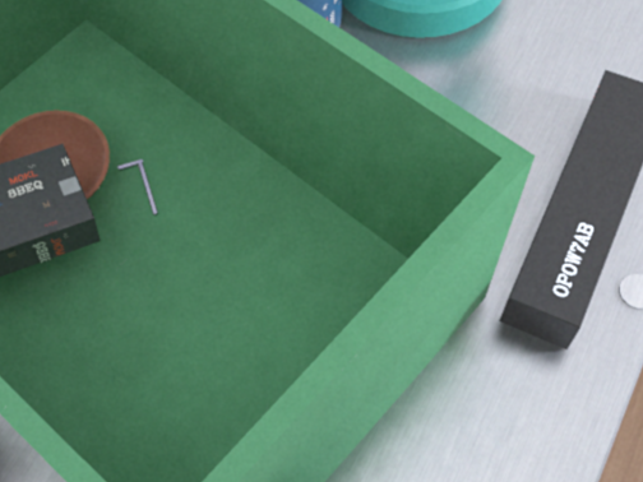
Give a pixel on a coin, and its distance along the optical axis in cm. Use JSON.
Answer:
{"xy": [638, 291], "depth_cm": 62.8}

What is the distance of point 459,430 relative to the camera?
58.9 cm

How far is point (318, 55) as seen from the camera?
1.733 feet

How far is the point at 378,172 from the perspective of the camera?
0.58m

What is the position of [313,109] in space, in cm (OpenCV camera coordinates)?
(-0.5, -7.9, 57.8)

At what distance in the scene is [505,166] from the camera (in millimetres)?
475

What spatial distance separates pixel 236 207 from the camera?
0.66 m

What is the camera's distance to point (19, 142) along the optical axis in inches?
26.24

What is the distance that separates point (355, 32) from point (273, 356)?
26.6cm

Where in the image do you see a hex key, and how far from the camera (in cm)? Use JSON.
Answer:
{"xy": [144, 181], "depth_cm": 66.3}

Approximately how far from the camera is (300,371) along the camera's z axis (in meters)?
0.60

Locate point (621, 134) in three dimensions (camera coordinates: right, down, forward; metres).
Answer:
(0.194, -0.069, 0.642)

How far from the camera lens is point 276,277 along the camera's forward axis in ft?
2.08
